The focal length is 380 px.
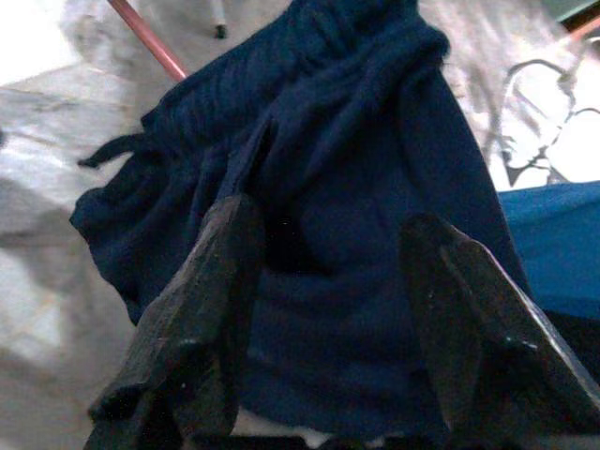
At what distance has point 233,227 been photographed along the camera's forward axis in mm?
80

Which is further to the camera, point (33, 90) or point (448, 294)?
point (33, 90)

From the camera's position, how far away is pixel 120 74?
806mm

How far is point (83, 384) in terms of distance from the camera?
2.162 feet

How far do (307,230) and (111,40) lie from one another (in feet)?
2.948

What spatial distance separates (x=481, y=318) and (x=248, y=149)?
7.6cm

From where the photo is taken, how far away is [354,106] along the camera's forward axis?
9.8cm

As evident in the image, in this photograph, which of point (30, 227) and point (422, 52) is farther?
point (30, 227)

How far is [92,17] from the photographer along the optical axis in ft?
2.643

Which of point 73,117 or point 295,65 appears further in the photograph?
point 73,117

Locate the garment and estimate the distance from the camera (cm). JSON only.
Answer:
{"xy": [347, 179], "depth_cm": 10.9}

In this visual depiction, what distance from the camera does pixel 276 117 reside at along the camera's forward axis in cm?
10.9

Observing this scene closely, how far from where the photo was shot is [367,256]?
10.7cm

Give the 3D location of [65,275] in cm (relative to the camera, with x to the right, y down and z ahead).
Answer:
(-41.6, 9.4, 67.6)

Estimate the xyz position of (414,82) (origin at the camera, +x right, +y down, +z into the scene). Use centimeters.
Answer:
(2.9, -3.6, 9.7)

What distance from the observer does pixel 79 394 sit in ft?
2.145

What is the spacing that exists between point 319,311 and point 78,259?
27.97 inches

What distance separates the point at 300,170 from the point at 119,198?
0.082m
